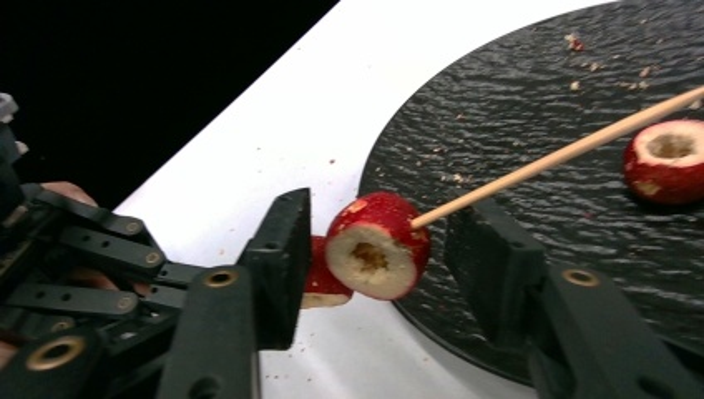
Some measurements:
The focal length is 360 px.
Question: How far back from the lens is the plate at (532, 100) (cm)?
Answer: About 19.9 centimetres.

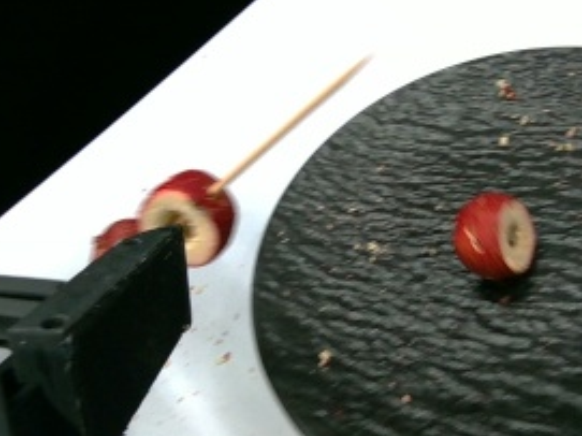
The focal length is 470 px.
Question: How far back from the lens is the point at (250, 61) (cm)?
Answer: About 43.8 centimetres.

